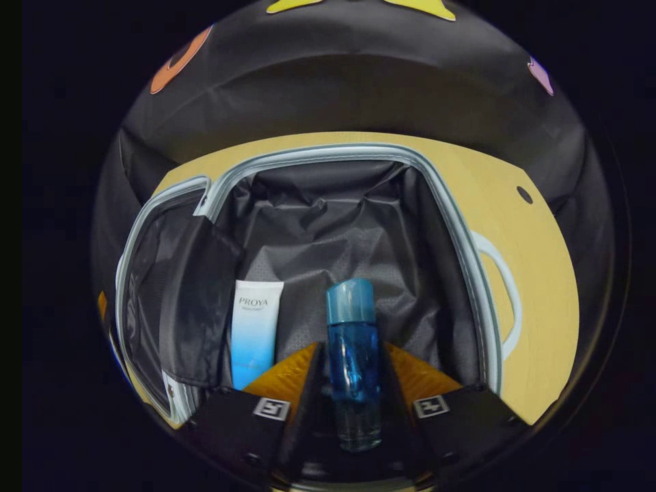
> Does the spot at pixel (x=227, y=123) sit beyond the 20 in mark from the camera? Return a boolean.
false
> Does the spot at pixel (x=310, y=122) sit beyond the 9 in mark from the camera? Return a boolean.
true
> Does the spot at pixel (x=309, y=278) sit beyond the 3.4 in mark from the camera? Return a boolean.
true
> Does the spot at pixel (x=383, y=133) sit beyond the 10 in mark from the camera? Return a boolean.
true
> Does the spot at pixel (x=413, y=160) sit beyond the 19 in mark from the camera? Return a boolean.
false
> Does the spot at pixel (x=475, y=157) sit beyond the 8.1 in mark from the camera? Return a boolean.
true
